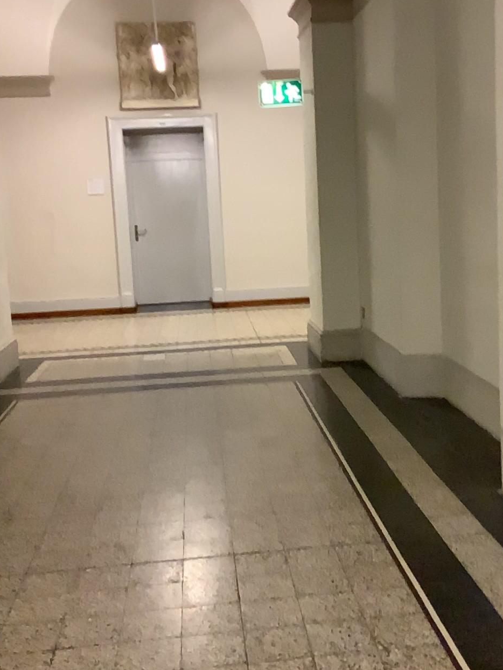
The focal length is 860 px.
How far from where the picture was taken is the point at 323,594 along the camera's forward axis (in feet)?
9.95

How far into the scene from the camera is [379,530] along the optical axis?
356 cm

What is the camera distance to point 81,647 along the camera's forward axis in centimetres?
278

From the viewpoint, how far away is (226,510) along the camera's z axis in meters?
3.86

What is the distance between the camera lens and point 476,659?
2.56 metres

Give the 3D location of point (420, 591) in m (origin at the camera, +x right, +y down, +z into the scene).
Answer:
(0.58, 0.88, 3.01)

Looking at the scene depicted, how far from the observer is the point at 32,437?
5084 millimetres

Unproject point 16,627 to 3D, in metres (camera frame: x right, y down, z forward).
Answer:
(-0.77, 0.96, 2.93)

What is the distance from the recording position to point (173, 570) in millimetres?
3290

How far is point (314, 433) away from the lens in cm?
493

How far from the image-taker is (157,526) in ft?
12.2
